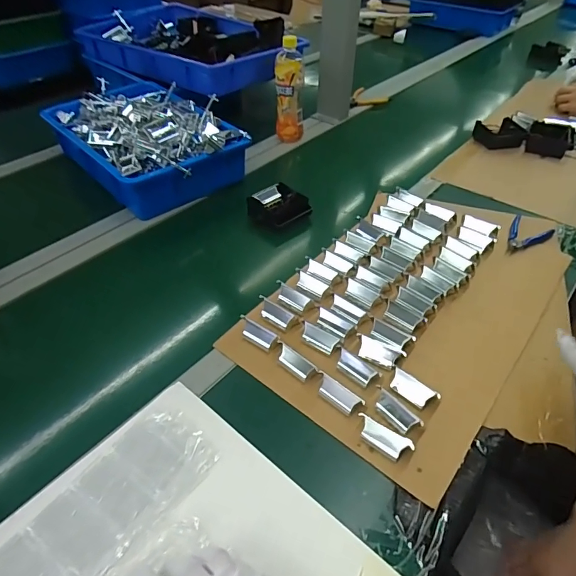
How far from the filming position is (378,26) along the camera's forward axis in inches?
80.16

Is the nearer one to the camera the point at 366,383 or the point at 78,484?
the point at 78,484

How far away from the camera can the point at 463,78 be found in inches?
87.49

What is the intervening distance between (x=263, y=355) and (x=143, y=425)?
16.5 cm

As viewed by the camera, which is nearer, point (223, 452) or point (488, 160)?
point (223, 452)

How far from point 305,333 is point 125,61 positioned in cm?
110.3

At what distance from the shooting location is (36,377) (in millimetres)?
866

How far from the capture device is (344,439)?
474 mm

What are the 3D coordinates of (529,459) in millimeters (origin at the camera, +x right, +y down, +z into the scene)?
(279, 198, 485)

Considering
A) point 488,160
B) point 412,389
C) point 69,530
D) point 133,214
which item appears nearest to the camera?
point 69,530

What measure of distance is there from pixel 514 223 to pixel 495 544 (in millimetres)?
525

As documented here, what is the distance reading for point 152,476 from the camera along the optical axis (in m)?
0.429

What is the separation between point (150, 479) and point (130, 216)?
51.4 cm

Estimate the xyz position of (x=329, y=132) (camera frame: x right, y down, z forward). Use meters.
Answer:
(0.115, -0.436, 1.176)

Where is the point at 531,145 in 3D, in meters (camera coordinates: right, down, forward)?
(0.597, -0.350, 1.033)

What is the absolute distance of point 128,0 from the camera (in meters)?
1.492

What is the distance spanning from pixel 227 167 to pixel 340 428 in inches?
23.05

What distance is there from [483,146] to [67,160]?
1000 mm

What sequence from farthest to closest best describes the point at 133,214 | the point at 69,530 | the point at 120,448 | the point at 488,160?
the point at 488,160 > the point at 133,214 > the point at 120,448 > the point at 69,530

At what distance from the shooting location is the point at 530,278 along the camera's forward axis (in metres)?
0.676

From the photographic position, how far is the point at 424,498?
1.413ft

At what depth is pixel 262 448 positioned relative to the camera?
47.0 cm

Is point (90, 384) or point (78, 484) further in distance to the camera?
point (90, 384)
